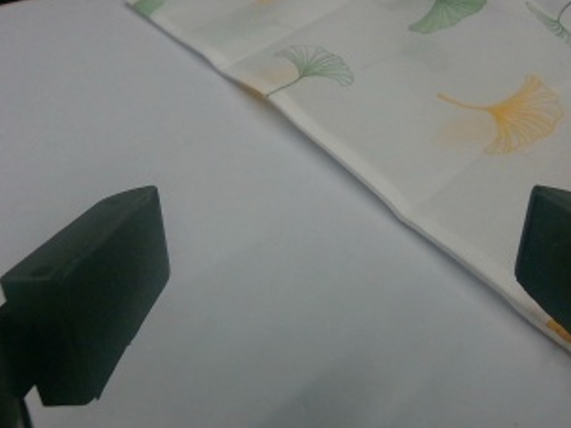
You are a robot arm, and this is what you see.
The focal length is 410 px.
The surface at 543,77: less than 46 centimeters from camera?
yes
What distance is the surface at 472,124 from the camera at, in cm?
20.8 centimeters
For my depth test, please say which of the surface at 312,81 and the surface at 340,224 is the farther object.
the surface at 312,81
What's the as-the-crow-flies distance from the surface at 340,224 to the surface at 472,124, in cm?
9.3 centimeters
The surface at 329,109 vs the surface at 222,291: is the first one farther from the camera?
yes
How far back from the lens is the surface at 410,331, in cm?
14.7 centimeters
